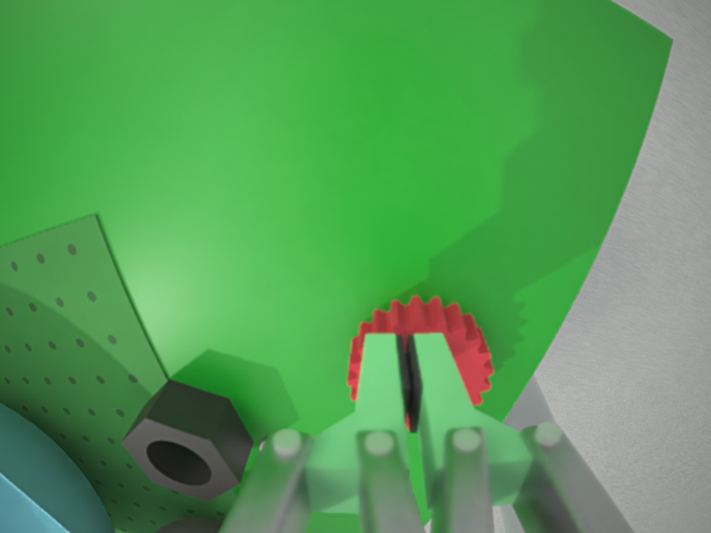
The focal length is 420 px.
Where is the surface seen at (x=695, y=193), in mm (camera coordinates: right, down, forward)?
(829, -175, 765)

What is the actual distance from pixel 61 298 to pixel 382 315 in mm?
111

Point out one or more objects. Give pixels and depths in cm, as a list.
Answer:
- nut [195, 430]: 11.5 cm
- bowl [29, 476]: 10.9 cm

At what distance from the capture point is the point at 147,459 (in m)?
0.121

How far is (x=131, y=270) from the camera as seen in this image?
0.377 ft

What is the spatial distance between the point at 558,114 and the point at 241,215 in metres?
0.086

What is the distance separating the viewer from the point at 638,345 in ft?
3.107

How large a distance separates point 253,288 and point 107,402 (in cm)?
8.8

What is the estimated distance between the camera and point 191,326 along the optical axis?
12.2cm

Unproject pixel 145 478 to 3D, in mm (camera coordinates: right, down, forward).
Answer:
(-98, 99, 160)

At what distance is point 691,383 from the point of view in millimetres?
1004

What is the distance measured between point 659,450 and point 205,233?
169.6cm

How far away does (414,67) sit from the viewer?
0.291 feet

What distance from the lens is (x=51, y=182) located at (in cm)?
10.4

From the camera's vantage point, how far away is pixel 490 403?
0.423 feet
